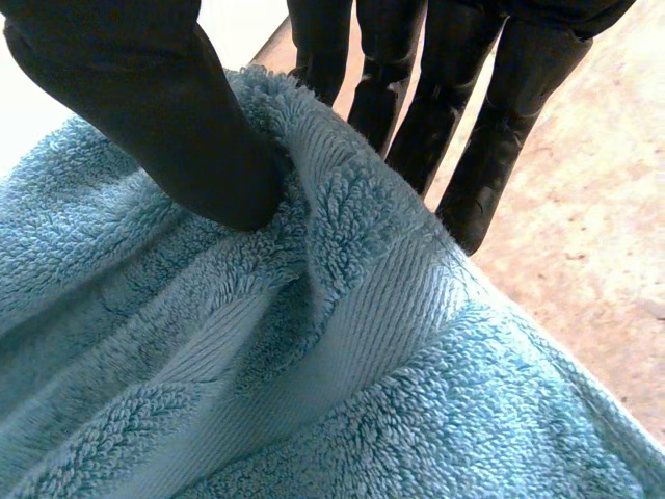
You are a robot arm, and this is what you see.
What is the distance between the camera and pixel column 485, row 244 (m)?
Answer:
Pixel column 485, row 244 sits about 0.666 m away.
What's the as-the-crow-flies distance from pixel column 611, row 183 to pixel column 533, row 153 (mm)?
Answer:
approx 122 mm
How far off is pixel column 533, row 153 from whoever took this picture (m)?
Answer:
Its depth is about 0.673 m.
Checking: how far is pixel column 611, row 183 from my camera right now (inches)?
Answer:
24.4 in.
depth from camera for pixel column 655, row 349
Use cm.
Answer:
Close to 54.9 cm.
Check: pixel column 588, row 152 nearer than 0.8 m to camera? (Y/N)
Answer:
Y
